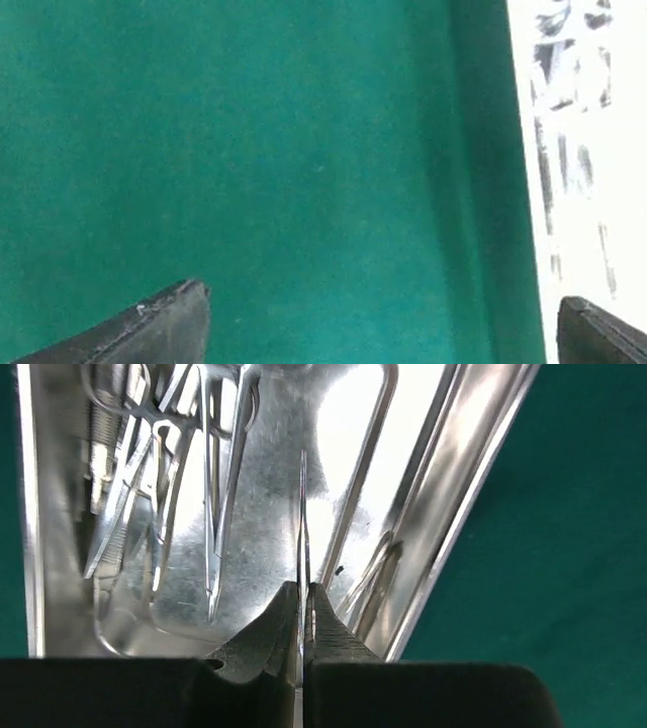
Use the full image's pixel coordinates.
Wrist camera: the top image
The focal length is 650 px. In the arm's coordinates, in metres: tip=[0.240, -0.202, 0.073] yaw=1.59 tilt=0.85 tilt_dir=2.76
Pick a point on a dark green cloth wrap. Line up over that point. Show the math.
Dark green cloth wrap: pixel (173, 69)
Spot straight below the gripper: (300, 262)
Gap right in the image ≈ -0.039 m
Gap up in the image ≈ 0.057 m
Image right, in the arm's axes = (cos(yaw), sin(yaw)) = (cos(1.59), sin(1.59)) = (-0.019, 1.000)
Image up, in the arm's axes = (-sin(yaw), cos(yaw)) = (-1.000, -0.019)
Move = gap right * image right + gap up * image up = -0.039 * (-0.019, 1.000) + 0.057 * (-1.000, -0.019) = (-0.056, -0.040) m
Goal = tip + move = (0.240, -0.202) + (-0.056, -0.040) = (0.184, -0.242) m
Length of the move = sqrt((-0.056)^2 + (-0.040)^2) = 0.069 m
Lined up already (within 0.02 m)? 0.069 >= 0.02, so no
